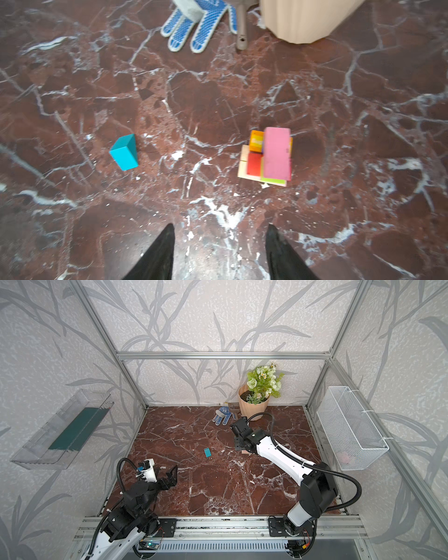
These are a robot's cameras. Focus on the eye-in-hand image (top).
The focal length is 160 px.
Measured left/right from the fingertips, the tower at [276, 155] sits 7.4cm to the right.
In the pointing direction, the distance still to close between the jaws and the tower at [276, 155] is 10.5cm.
